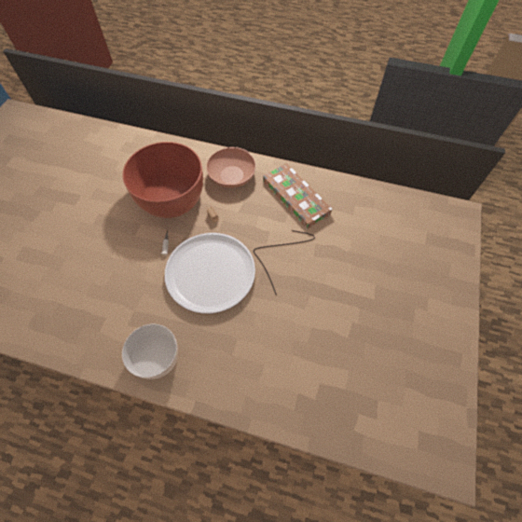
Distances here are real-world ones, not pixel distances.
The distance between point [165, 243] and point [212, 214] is 17.3 cm.
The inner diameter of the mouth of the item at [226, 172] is 16.3 cm.
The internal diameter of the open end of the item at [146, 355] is 13.4 cm.
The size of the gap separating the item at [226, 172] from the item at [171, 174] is 2.2 cm.
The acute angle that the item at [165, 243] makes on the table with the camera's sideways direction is 89 deg.
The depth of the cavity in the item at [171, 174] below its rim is 12.1 cm.
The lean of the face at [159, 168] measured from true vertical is 23 deg.
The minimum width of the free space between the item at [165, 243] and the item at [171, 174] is 4.3 cm.
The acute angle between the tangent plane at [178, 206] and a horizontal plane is 83 deg.
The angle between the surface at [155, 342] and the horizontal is 0 deg.
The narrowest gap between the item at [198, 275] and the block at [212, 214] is 5.3 cm.
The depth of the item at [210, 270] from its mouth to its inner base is 1.7 cm.
